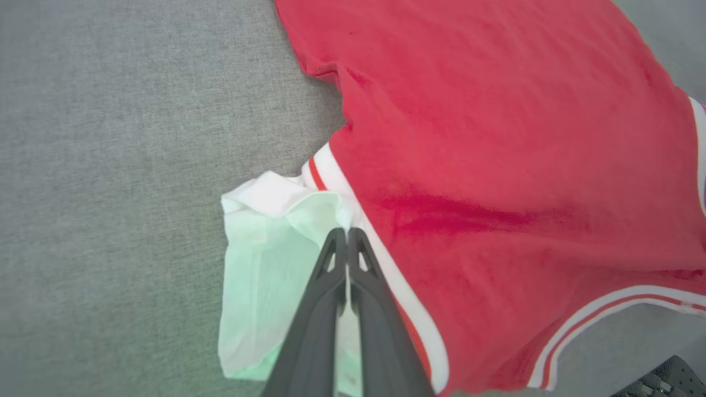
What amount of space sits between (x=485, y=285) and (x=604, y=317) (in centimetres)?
10.6

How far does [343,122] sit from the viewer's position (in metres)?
0.170

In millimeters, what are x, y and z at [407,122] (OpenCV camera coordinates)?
(36, -44, 175)

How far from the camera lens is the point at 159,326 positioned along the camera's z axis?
128mm

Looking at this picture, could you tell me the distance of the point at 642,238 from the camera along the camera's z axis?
18.8 cm

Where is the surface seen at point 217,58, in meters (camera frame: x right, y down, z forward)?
(-0.081, -0.081, 0.163)

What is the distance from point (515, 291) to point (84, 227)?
236mm

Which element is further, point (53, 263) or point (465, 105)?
point (465, 105)

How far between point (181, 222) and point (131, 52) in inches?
4.22

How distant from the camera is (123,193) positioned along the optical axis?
0.445 feet

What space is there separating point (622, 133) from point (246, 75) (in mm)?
286

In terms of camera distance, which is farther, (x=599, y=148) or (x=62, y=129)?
(x=599, y=148)

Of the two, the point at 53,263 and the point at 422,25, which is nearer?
the point at 53,263

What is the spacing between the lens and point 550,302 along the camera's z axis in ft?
0.542

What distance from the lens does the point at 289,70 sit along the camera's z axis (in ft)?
0.561

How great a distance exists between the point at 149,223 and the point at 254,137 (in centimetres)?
7.0

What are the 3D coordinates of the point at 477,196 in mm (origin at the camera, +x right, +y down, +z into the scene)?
(78, 3, 167)

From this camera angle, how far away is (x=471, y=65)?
7.85 inches

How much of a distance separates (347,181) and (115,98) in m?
0.137

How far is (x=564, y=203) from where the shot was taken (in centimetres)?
18.6

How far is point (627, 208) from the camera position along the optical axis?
0.632 ft
